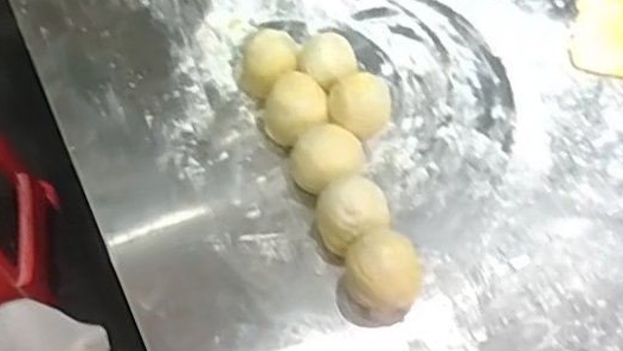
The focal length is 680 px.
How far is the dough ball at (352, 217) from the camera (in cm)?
47.6
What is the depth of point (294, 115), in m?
0.499
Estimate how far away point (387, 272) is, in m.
0.435
